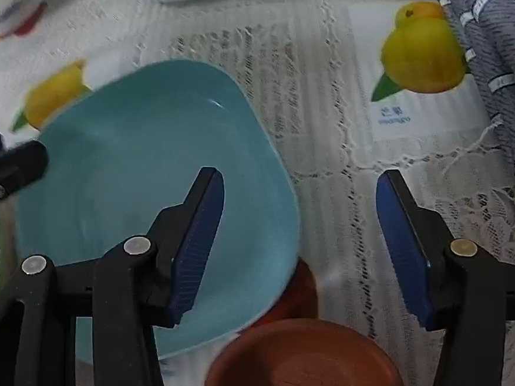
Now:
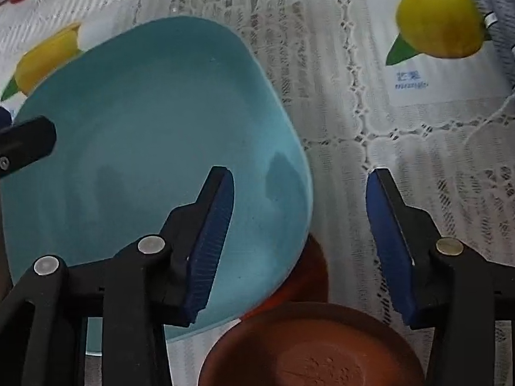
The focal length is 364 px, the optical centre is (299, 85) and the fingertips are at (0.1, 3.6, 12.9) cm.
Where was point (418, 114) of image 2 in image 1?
[401, 147]
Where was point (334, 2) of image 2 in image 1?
[323, 42]
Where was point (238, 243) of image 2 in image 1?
[233, 266]
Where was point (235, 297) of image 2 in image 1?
[232, 313]
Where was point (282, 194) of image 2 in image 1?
[273, 222]
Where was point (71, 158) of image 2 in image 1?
[77, 194]
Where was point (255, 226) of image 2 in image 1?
[248, 250]
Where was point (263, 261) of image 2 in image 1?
[257, 282]
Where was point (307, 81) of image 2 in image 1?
[298, 119]
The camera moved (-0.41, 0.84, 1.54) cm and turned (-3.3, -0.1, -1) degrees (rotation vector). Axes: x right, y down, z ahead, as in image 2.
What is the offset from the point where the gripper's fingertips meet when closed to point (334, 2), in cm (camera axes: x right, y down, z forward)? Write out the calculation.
Match in image 1: (323, 42)
Lens distortion: too large to triangulate
Depth by eye: about 19.7 cm
Right of the camera: about 2.0 cm
Down from the camera: about -4.7 cm
From the fingertips = (right, down, depth) - fingertips = (2.0, -4.7, 19.7) - (0.1, 3.6, 12.9) = (1.9, -8.3, 6.8) cm
Between the fingers? no
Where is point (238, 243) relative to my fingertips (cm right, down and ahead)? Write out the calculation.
Match in image 1: (233, 266)
Lens distortion: too large to triangulate
Depth by eye: about 12.9 cm
Right of the camera: about -2.3 cm
Down from the camera: about 6.1 cm
From the fingertips = (right, down, depth) - fingertips = (-2.3, 6.1, 12.9) - (0.1, 3.6, 12.9) = (-2.4, 2.5, 0.0) cm
Between the fingers? no
